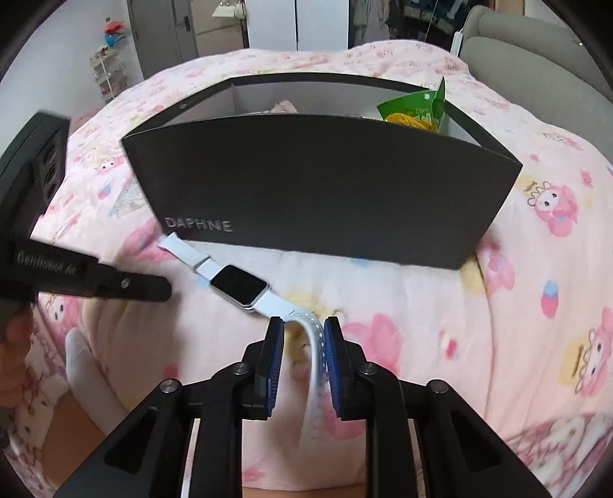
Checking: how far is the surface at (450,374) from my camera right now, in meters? 0.113 m
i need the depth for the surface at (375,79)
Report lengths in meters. 0.227 m
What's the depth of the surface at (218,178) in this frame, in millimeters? 132 mm
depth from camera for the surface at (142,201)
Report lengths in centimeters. 20.7 cm
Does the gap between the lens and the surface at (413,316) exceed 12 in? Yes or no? no
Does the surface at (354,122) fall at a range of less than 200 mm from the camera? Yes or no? yes
